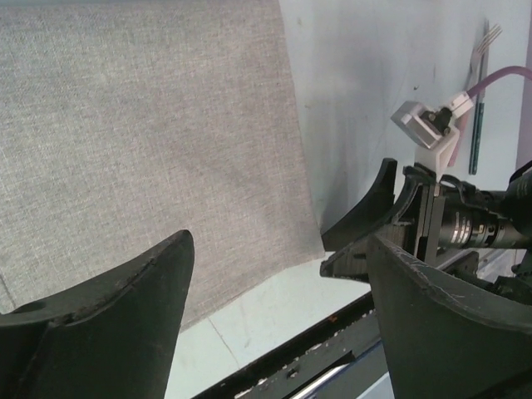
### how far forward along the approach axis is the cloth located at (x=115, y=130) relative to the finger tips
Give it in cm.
About 11.2 centimeters

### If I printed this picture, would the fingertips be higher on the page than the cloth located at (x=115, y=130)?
No

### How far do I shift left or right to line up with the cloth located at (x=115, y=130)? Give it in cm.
11.3 centimeters to the left

